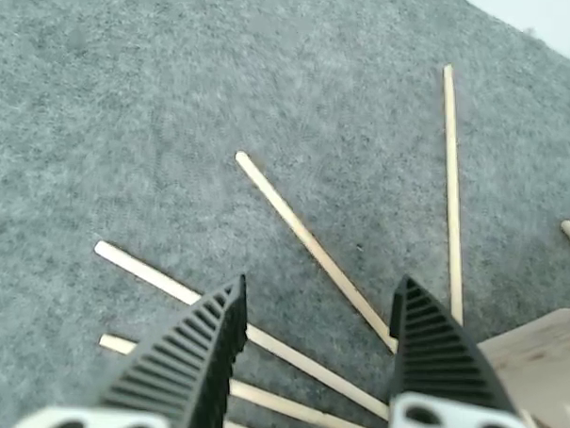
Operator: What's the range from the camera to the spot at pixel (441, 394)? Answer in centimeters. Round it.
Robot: ~9 centimetres
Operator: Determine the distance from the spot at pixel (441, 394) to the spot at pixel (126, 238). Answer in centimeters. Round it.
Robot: ~16 centimetres
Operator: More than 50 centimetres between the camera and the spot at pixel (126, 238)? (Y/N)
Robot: N
